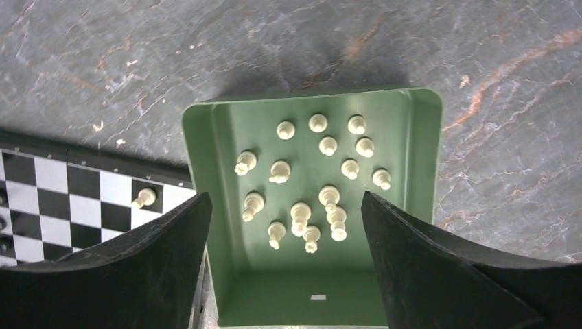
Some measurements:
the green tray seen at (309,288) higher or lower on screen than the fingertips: Lower.
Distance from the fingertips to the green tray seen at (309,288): 177 mm.
